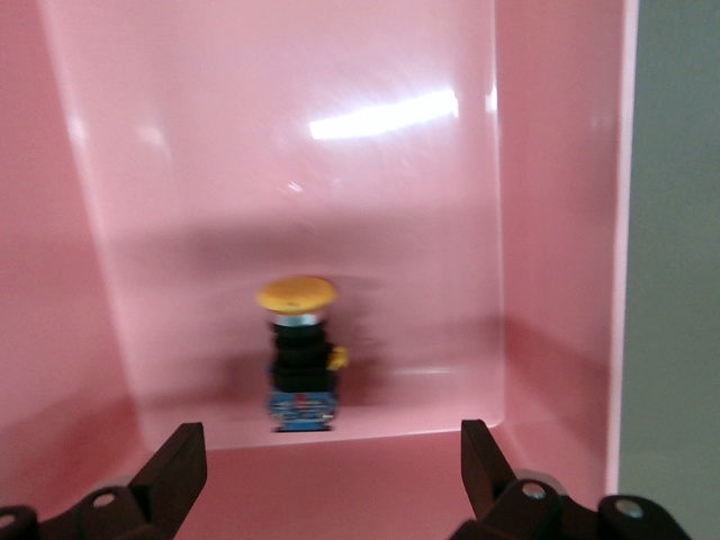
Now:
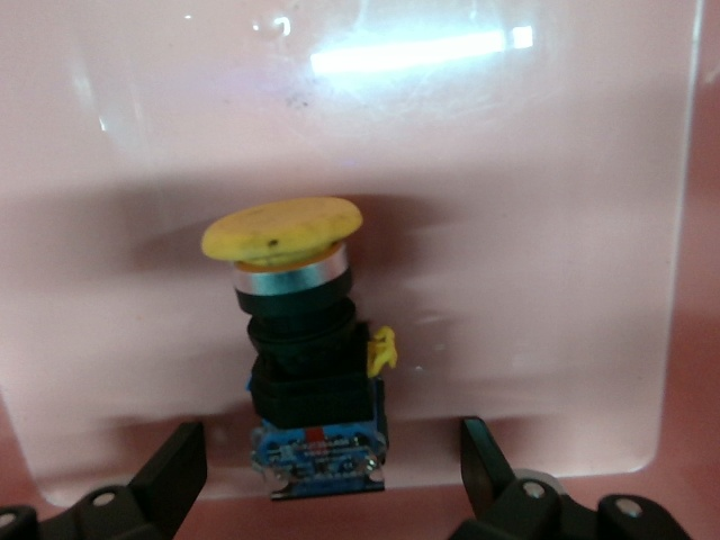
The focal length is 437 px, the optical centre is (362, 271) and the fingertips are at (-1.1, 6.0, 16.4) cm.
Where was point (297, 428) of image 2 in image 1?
[291, 392]
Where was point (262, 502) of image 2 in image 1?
[267, 431]
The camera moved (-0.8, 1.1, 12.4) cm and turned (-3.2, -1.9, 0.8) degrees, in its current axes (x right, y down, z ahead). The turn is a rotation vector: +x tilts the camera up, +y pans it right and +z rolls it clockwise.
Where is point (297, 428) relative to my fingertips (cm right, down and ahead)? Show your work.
In image 1: (291, 392)
Lens distortion: small
Without the rotation = (291, 392) rotated by (3.2, 1.9, -0.8) degrees = (308, 366)
Parallax in y = 366 − 428 = -62 px
Pixels from centre = 366 − 271 = 95 px
Depth = (focal length × move down − pixels from centre × move ahead) / parallax = (437 × 1.1 − 95 × 12.4) / (-62) = (480.7 − 1178) / (-62) = -697.3 / (-62) = 11.2 cm
Right of the camera = (x − centre x) × depth / focal length = (297 − 362) × 11.2 / 437 = -1.7 cm
Down from the camera = (y − centre y) × depth / focal length = (428 − 271) × 11.2 / 437 = 4.0 cm
From the fingertips = (right, down, depth) − fingertips = (-1.7, 4.0, 11.2) − (-1.1, 6.0, 16.4) = (-0.6, -2.0, -5.2) cm
Would the fingertips close on that exact spot? no
